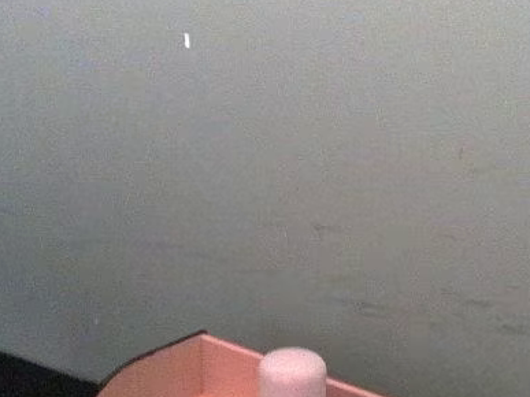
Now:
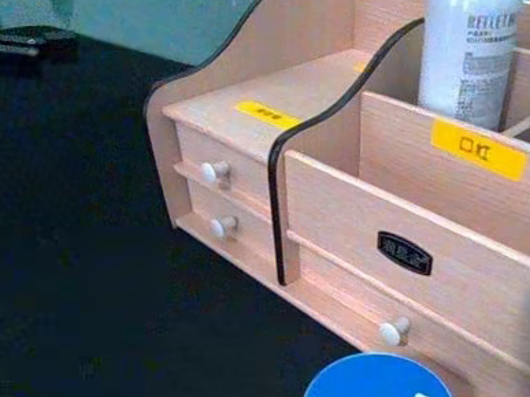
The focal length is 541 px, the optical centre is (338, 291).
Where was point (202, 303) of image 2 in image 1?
out of view
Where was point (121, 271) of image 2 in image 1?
out of view
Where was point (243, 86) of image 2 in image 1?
out of view
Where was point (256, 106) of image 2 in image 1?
out of view
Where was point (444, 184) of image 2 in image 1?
out of view
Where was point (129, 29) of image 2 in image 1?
out of view
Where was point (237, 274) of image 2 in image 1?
out of view
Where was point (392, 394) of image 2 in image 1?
out of view
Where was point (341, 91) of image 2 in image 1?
out of view
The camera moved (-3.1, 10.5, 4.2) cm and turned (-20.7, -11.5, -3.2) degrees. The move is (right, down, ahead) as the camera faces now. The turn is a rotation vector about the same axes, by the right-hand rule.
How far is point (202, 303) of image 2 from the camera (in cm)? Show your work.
Match in image 1: out of view, so can't triangulate
Depth by eye ≈ 31.5 cm
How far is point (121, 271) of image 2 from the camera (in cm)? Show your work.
Match in image 1: out of view, so can't triangulate
Depth by eye ≈ 33.8 cm
